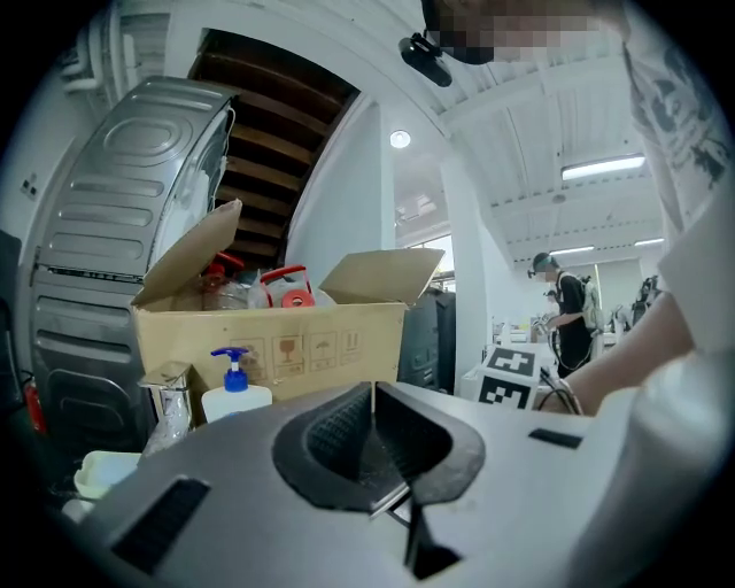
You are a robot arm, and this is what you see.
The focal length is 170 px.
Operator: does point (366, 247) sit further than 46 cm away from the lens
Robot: yes
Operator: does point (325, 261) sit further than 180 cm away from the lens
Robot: no
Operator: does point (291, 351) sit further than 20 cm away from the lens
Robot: yes
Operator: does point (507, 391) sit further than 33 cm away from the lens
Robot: no
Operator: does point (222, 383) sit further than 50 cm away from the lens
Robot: no
